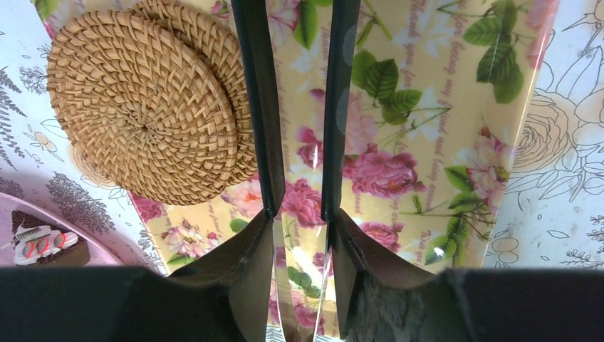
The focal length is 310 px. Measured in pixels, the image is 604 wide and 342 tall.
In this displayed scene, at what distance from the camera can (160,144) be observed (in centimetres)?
16.4

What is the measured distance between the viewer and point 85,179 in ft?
0.759

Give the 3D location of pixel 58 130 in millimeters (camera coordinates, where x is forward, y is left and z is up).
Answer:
(210, 170, 30)

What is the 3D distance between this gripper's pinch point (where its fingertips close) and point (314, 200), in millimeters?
28

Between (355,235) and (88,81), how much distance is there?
0.149 metres

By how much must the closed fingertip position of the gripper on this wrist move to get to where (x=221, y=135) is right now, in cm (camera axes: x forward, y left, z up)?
(0.5, 4.1, 3.8)

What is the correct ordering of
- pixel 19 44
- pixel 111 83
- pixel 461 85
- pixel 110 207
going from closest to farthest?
pixel 461 85 < pixel 111 83 < pixel 19 44 < pixel 110 207

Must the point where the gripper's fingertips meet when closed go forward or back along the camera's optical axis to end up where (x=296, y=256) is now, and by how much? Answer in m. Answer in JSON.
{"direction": "forward", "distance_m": 0.059}

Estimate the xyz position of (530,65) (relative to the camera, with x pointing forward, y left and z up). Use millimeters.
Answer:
(110, -82, 39)

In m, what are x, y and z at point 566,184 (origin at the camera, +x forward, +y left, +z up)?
(0.140, -0.121, -0.004)

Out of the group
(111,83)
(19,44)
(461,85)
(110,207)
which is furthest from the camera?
(110,207)

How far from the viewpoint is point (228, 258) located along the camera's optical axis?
0.082 m

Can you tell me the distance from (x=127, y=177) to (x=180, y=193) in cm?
3.4

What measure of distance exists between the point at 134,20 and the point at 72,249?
0.730ft

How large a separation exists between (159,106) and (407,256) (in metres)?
0.160

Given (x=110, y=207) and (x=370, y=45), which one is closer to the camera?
(x=370, y=45)

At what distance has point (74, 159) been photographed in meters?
0.222

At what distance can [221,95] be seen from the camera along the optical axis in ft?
0.466

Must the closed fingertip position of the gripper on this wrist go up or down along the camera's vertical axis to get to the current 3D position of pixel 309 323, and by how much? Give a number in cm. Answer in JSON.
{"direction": "down", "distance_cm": 10.1}

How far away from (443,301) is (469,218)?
0.463ft

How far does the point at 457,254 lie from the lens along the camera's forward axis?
0.568ft

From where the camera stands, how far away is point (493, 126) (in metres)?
0.128

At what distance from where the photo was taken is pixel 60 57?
149 millimetres

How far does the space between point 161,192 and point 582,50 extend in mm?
209

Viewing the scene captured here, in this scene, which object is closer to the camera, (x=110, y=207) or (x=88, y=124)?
(x=88, y=124)

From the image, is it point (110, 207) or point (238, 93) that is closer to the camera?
point (238, 93)

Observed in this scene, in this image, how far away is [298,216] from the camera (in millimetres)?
186
